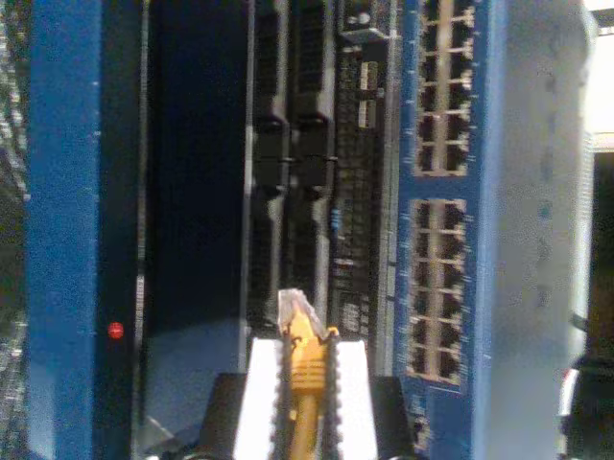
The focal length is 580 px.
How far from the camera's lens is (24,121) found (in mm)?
324

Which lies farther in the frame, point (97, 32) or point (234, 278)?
point (97, 32)

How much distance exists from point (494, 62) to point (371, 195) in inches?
3.29

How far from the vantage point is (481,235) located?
271 millimetres

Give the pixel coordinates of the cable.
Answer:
[304, 359]

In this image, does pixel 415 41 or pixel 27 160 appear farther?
pixel 27 160

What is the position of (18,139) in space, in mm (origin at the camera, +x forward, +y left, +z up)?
(323, 162, 49)

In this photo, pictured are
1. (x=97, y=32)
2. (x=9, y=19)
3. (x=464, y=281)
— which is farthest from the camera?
(x=97, y=32)

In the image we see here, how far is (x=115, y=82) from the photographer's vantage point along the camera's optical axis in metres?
0.402

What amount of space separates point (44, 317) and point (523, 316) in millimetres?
306

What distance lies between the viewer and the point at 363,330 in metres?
0.293

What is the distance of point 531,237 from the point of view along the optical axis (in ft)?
1.141

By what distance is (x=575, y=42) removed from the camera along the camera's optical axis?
0.429m

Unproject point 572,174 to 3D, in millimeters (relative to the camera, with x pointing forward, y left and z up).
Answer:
(447, -196, 40)

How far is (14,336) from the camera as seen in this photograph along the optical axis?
328mm

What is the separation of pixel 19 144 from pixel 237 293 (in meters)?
0.147

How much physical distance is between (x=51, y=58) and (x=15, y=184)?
0.319 feet

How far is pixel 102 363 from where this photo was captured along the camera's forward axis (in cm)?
40.8
